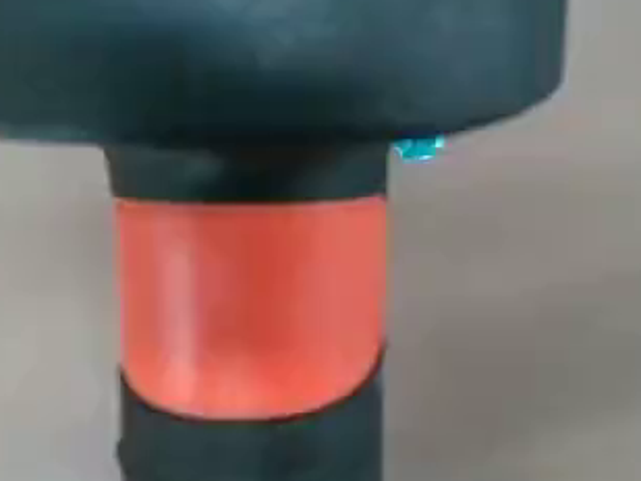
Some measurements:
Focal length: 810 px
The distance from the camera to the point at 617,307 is 9.9in.
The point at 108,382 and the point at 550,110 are 6.1in apart.
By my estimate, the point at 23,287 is 9.4in from the camera.
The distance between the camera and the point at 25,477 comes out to 10.0in.
